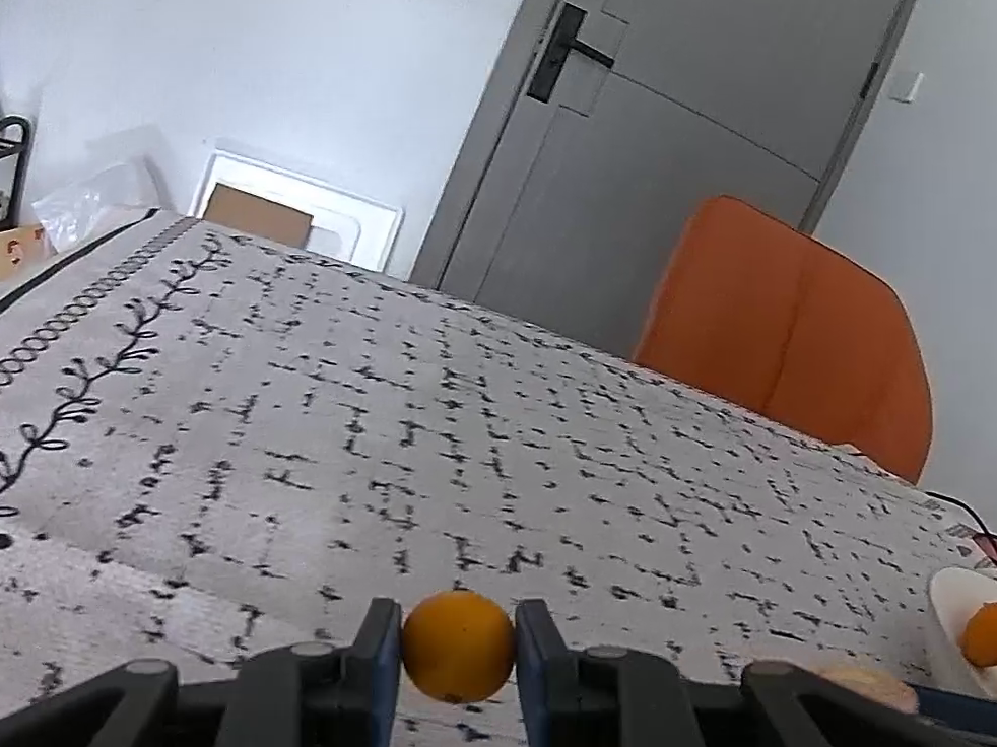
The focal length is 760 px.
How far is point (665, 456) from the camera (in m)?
0.422
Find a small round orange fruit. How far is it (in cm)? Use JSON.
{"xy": [455, 637], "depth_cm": 12.9}
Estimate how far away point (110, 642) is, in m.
0.172
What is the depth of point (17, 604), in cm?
16.9
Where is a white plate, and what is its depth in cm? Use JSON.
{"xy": [962, 592], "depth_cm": 34.7}
